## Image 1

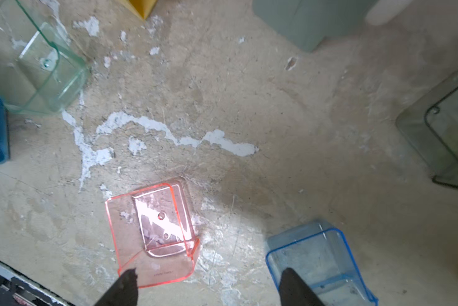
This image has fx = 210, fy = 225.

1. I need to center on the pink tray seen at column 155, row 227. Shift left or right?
Left!
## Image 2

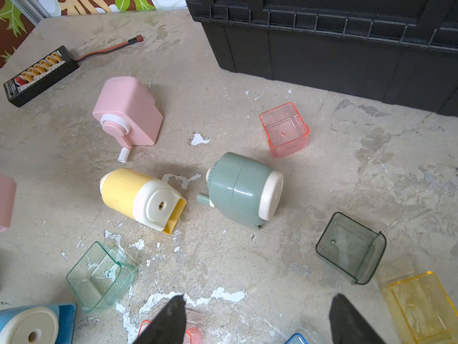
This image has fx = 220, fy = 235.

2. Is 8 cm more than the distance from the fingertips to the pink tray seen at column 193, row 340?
no
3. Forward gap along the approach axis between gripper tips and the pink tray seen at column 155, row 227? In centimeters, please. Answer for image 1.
The pink tray seen at column 155, row 227 is 7.0 cm ahead.
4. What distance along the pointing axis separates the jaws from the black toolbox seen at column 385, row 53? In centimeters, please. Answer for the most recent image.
The black toolbox seen at column 385, row 53: 22.7 cm.
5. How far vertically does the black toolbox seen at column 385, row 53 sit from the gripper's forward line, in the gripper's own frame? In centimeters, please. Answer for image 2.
Moving 9.7 cm up aligns it.
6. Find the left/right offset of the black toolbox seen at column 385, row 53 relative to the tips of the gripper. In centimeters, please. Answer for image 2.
For the black toolbox seen at column 385, row 53: 14.7 cm to the right.
